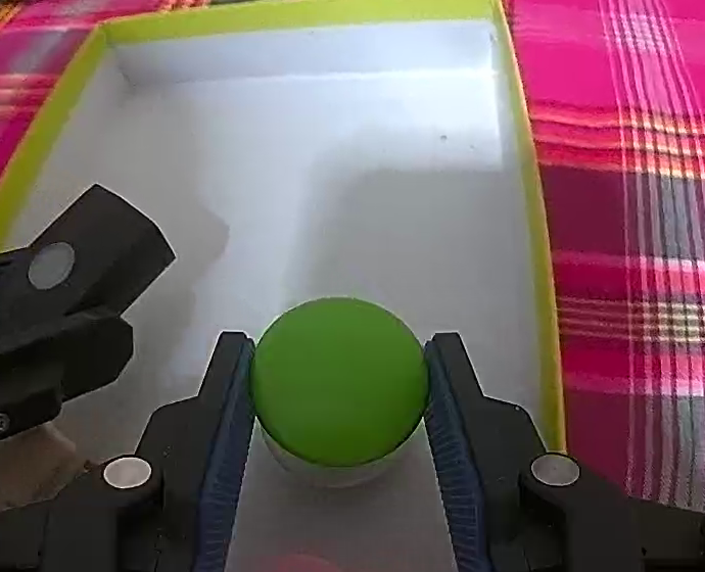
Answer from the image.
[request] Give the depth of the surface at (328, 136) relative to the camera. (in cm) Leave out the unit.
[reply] 20.6
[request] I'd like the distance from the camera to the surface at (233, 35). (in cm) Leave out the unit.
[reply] 21.1
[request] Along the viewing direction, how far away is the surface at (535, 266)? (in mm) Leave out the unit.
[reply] 138
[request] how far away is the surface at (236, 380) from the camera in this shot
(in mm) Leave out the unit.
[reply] 107
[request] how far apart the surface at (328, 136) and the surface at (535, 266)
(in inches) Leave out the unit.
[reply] 3.8
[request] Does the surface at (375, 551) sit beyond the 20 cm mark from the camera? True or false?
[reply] False.
